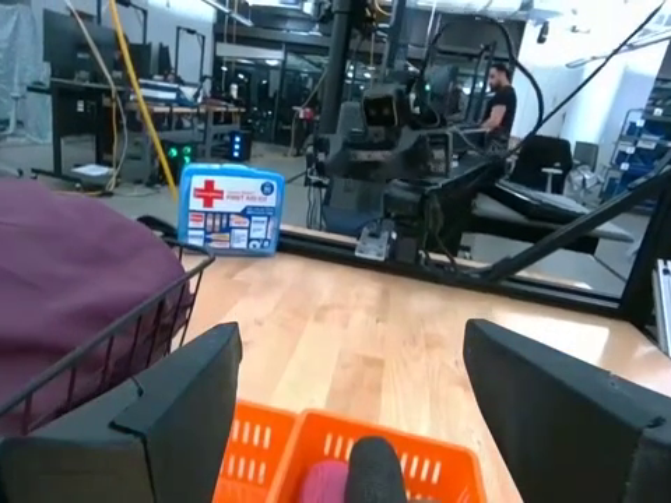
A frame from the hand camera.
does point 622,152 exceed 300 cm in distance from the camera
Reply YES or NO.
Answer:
YES.
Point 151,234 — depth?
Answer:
33.9 cm.
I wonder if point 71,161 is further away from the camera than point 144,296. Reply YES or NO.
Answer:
YES.
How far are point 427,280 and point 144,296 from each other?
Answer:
54.0 cm.
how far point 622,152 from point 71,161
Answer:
543.9 cm.
